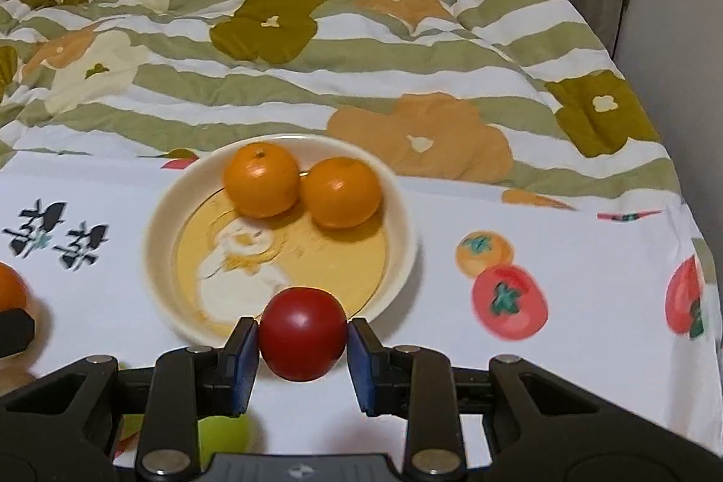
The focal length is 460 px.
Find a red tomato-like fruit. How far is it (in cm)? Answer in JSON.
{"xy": [304, 323], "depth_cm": 13.3}
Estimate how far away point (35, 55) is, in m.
1.01
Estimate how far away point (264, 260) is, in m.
0.34
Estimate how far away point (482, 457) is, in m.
0.22
